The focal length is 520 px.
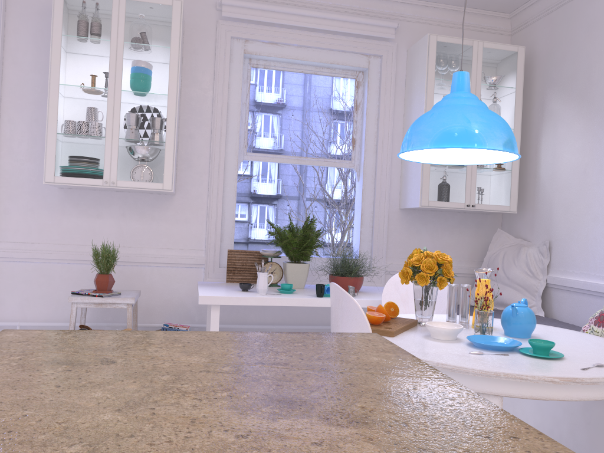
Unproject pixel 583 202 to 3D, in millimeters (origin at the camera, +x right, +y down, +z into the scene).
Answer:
(1924, -163, 3574)

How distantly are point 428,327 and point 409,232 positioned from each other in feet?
7.66

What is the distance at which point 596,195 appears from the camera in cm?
346

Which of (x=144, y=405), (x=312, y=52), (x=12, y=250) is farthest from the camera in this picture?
(x=312, y=52)

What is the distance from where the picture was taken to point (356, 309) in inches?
68.8

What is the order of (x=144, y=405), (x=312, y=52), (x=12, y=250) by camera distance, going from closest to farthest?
(x=144, y=405), (x=12, y=250), (x=312, y=52)

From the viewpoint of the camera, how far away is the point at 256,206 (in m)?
7.42

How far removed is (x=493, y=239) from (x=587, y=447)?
2061mm

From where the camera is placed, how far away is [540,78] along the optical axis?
13.4ft

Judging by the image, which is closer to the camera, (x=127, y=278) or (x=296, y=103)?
(x=127, y=278)

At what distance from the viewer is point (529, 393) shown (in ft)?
5.21

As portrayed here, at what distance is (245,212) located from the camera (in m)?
7.39

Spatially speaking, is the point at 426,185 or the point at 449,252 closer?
the point at 426,185

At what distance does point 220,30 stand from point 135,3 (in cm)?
70

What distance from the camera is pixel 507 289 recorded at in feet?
13.1

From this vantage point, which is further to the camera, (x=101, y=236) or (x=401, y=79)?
(x=401, y=79)

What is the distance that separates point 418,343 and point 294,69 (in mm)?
2925

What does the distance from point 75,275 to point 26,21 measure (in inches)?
72.6

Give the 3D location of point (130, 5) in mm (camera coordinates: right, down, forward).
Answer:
(-1145, -1471, 3484)

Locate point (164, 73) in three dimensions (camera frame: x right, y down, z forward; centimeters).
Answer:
(-93, -103, 353)

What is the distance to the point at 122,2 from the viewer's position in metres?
3.47

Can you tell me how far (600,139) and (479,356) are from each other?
94.1 inches

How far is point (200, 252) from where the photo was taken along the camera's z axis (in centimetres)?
398
